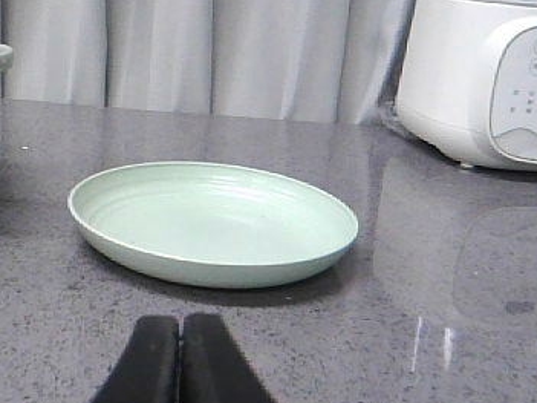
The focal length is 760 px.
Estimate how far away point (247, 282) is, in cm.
44.2
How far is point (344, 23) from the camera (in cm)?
89.3
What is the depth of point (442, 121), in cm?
76.5
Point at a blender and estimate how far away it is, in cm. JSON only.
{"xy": [525, 66], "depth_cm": 69.8}
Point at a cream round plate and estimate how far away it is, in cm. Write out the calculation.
Location: (202, 224)
Edge pixels: (73, 214), (355, 236)
Span in pixels = sqrt((355 - 73)^2 + (236 - 214)^2) = 283 px
Actual span: about 18.8 cm
Depth = focal length * actual span / span in pixels = 760 * 18.8 / 283 = 50.5 cm
